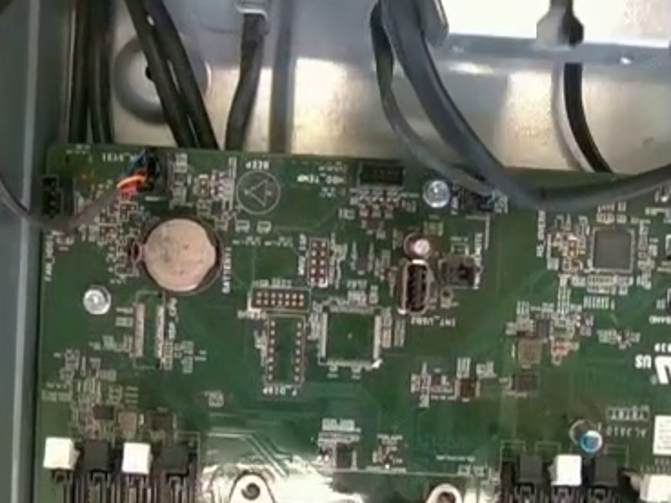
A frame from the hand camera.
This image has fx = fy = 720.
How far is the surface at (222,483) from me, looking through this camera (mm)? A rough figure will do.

204

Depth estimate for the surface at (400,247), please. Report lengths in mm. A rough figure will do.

206

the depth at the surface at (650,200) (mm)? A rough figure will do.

208

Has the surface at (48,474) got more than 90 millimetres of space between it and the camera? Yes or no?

yes

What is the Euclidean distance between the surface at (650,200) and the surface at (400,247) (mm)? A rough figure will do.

73

